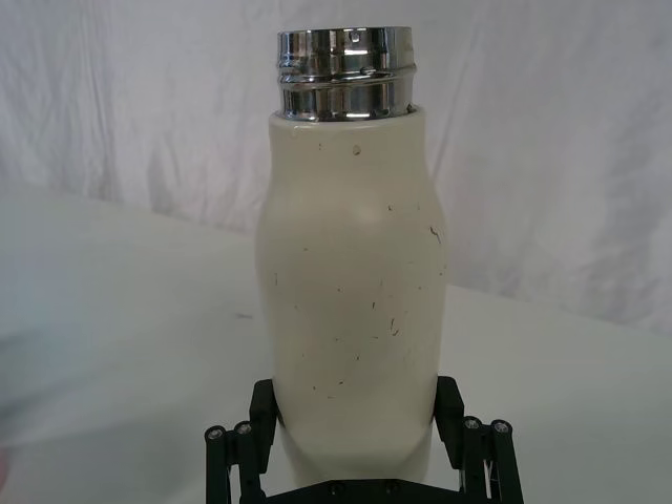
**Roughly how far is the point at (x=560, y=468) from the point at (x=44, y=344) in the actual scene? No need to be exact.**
Roughly 39 cm.

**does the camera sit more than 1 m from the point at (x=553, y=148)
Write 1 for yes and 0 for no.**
0

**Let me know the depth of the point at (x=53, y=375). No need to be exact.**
Roughly 30 cm.

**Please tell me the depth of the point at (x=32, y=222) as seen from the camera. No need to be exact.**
Roughly 56 cm.

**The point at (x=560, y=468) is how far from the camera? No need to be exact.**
Roughly 26 cm.

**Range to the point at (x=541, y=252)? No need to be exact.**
Roughly 48 cm.

